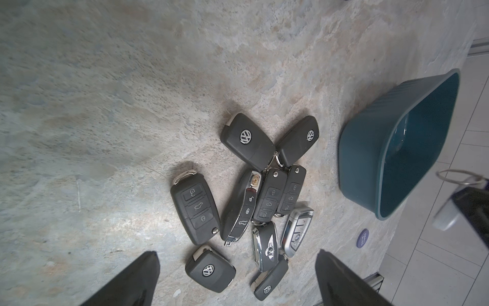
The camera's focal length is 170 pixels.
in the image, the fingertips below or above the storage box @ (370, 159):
Below
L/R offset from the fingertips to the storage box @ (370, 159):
Right by 175 mm
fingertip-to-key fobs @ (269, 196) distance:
108 mm
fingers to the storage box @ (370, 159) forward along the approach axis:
138 mm
